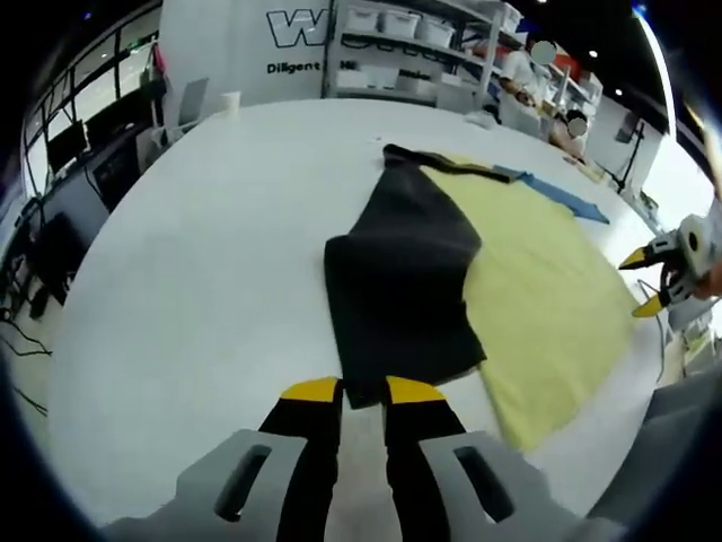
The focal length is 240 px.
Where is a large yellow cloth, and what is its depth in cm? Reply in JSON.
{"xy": [549, 305], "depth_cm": 17.3}
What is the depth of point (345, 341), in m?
0.139
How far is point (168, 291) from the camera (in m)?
0.144
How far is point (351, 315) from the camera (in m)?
0.151
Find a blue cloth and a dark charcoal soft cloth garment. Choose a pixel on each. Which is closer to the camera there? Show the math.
Blue cloth: at (547, 189), depth: about 38.5 cm
Dark charcoal soft cloth garment: at (397, 270), depth: about 15.1 cm
Compare the depths: 15.1 < 38.5
Answer: dark charcoal soft cloth garment
